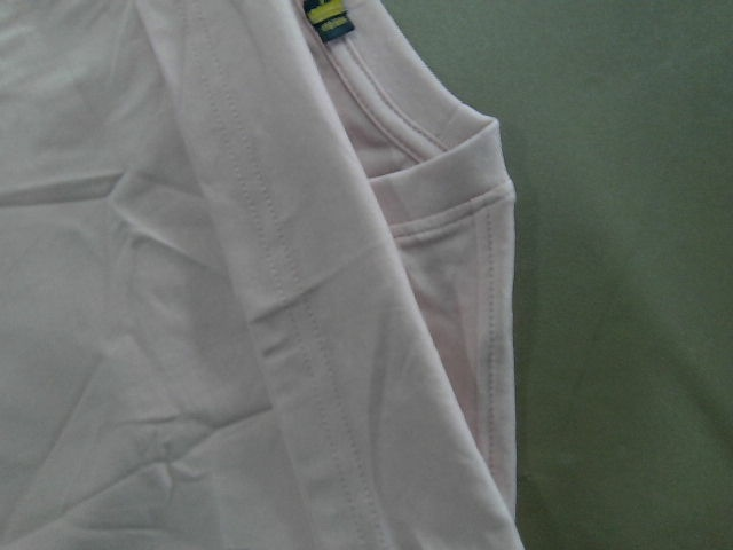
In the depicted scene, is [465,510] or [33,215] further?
[33,215]

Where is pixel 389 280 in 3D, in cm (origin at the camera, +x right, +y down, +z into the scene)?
(0.7, 0.2, 16.1)

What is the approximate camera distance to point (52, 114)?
0.181 metres

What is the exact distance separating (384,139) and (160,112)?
0.075 m

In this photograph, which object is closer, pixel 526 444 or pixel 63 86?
pixel 526 444

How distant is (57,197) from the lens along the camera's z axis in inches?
7.07

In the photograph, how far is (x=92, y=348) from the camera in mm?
175

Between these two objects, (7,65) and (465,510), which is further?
(7,65)

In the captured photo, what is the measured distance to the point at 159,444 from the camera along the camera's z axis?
0.170 m

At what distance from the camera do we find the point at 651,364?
0.158 metres

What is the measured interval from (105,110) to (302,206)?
77 millimetres

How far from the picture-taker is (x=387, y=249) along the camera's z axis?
162 millimetres

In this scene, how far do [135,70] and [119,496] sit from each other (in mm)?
140

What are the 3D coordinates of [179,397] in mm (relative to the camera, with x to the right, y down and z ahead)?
(-61, 40, 171)

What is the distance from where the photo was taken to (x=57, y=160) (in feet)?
0.591

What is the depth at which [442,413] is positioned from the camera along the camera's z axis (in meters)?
0.159

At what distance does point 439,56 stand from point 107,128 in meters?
0.113
